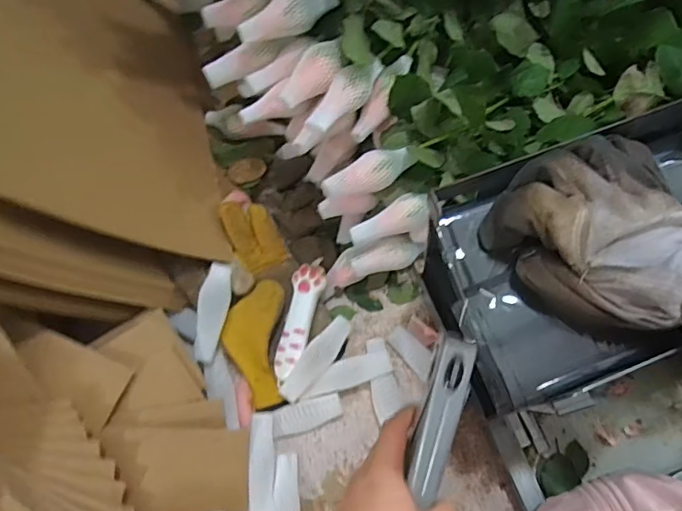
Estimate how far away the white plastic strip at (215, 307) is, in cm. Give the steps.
Edges: (224, 264), (198, 361)
Actual size ≈ 9.1 cm
Size in the image = √((224 − 198)² + (361 − 264)²) = 100 px
Focal length ≈ 520 px
Distance = focal length × actual size ÷ size in the image = 520 × 9.1 ÷ 100 = 47.3 cm
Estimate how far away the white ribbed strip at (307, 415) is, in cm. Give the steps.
Edges: (273, 425), (342, 406)
Actual size ≈ 6.4 cm
Size in the image = √((342 − 273)² + (425 − 406)²) = 72 px
Distance = focal length × actual size ÷ size in the image = 520 × 6.4 ÷ 72 = 46.2 cm
